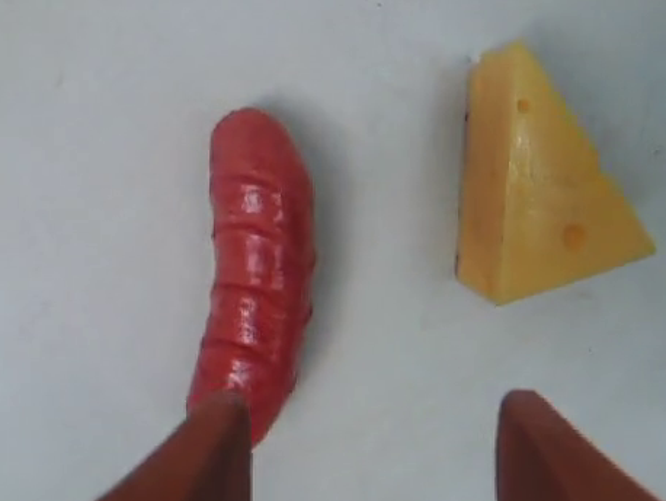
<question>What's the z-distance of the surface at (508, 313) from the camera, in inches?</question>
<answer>9.0 in</answer>
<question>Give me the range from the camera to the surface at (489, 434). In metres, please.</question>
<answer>0.233 m</answer>
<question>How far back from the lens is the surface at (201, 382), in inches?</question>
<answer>7.3 in</answer>
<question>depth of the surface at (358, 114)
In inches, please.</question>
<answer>8.4 in</answer>
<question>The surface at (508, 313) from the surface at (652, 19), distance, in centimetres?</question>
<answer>10.5 cm</answer>
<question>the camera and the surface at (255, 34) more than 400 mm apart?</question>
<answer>nope</answer>
